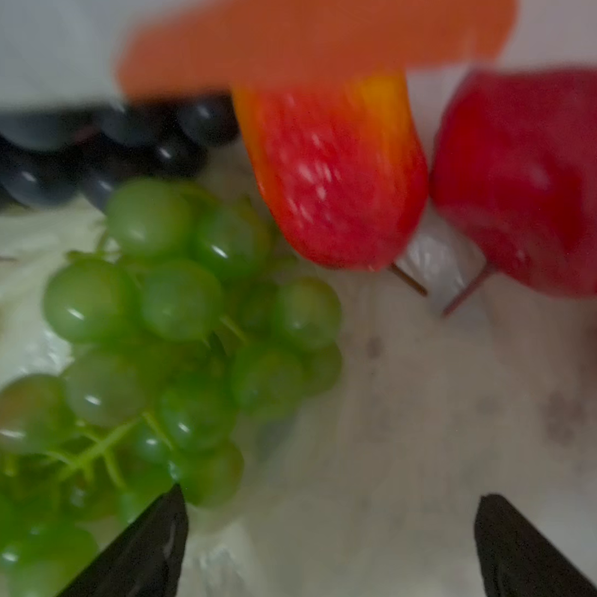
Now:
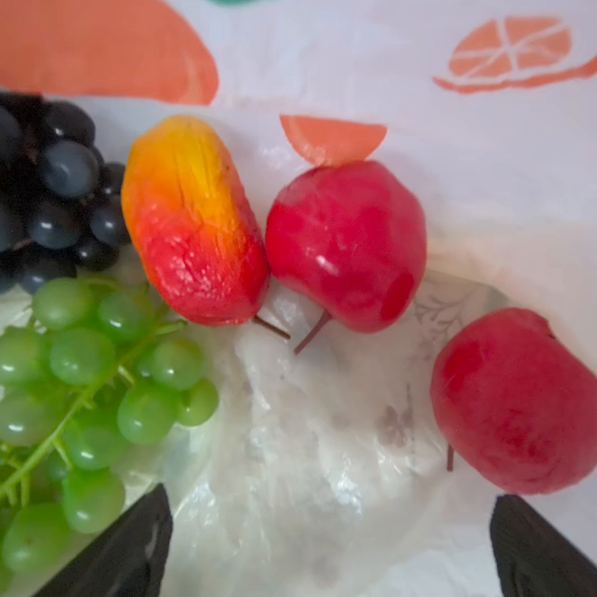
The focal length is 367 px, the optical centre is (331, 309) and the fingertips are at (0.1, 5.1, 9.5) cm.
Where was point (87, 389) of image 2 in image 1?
[186, 344]
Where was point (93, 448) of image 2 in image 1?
[195, 423]
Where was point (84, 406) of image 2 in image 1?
[181, 366]
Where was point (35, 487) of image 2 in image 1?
[125, 466]
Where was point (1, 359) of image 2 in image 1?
[67, 301]
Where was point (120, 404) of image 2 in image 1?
[233, 365]
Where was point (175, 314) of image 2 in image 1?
[289, 248]
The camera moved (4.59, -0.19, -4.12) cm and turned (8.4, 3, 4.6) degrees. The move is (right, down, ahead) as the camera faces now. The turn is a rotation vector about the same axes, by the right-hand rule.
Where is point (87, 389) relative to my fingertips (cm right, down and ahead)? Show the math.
In image 1: (186, 344)
Lens distortion: small
With the camera's turn undone = (186, 344) rotated by (-8.4, -3, -4.6) degrees = (165, 414)
Shift in x = 165 - 87 = 78 px
Pixels from centre = 165 - 331 = -166 px
Depth = (focal length * move right - pixels from centre * move ahead) / shift = (367 * 4.59 - (-166) * (-4.12)) / 78 = (1684.53 - 683.92) / 78 = 1000.61 / 78 = 12.8 cm
Right of the camera: about -8.6 cm
Down from the camera: about 2.6 cm
From the fingertips = (right, down, depth) - fingertips = (-8.6, 2.6, 12.8) - (0.1, 5.1, 9.5) = (-8.7, -2.5, 3.3) cm
Between the fingers? no
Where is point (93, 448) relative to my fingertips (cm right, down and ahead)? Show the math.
In image 1: (195, 423)
Lens distortion: small
With the camera's turn undone = (195, 423) rotated by (-8.4, -3, -4.6) degrees = (176, 501)
Shift in x = 176 - 93 = 83 px
Pixels from centre = 176 - 331 = -155 px
Depth = (focal length * move right - pixels from centre * move ahead) / shift = (367 * 4.59 - (-155) * (-4.12)) / 83 = (1684.53 - 638.6) / 83 = 1045.93 / 83 = 12.6 cm
Right of the camera: about -8.2 cm
Down from the camera: about 4.5 cm
From the fingertips = (right, down, depth) - fingertips = (-8.2, 4.5, 12.6) - (0.1, 5.1, 9.5) = (-8.3, -0.6, 3.1) cm
Between the fingers? no
